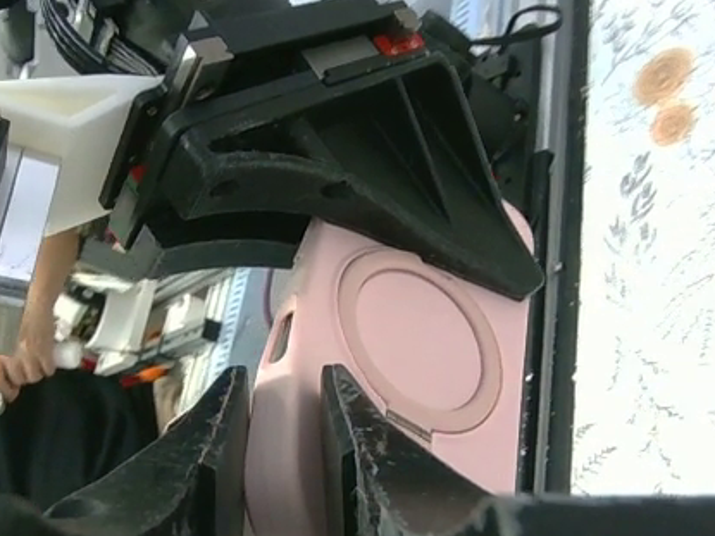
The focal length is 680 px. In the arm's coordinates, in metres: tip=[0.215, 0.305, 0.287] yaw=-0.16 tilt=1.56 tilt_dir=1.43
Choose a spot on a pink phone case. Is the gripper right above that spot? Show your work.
Pink phone case: pixel (431, 342)
Where the gripper would land: (460, 450)
Error right in the image ≈ 0.003 m
Error up in the image ≈ 0.029 m
Image right, in the arm's axes = (cos(yaw), sin(yaw)) = (cos(-0.16), sin(-0.16)) = (0.987, -0.159)
Image up, in the arm's axes = (-sin(yaw), cos(yaw)) = (0.159, 0.987)
Move = error right * image right + error up * image up = 0.003 * (0.987, -0.159) + 0.029 * (0.159, 0.987) = (0.008, 0.028) m
New position = tip + move = (0.215, 0.305) + (0.008, 0.028) = (0.223, 0.333) m
Length of the move = sqrt(0.008^2 + 0.028^2) = 0.029 m
Lined up (within 0.02 m)? 0.029 >= 0.02, so no
